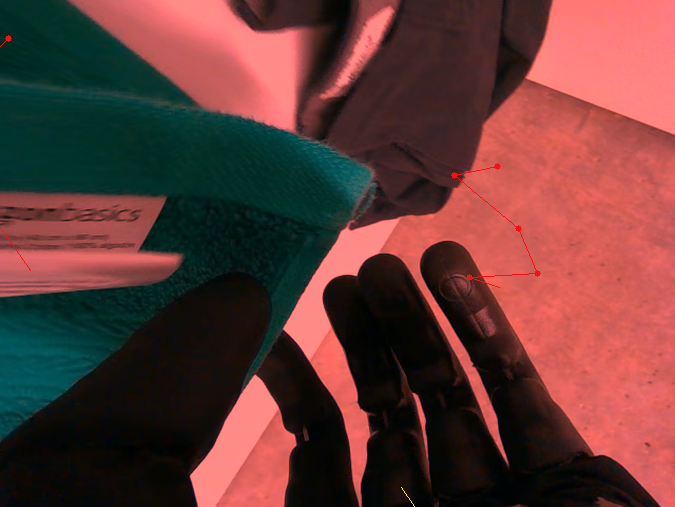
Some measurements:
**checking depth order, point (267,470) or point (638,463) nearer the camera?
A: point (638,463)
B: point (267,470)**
A

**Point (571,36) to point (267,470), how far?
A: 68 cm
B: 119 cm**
A

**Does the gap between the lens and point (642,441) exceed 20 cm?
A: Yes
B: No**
A

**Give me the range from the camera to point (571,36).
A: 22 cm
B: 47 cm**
B

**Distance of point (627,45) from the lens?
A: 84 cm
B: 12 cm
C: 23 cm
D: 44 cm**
D

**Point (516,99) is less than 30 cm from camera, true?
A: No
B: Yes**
A

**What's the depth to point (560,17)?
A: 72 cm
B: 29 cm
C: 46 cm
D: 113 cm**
C

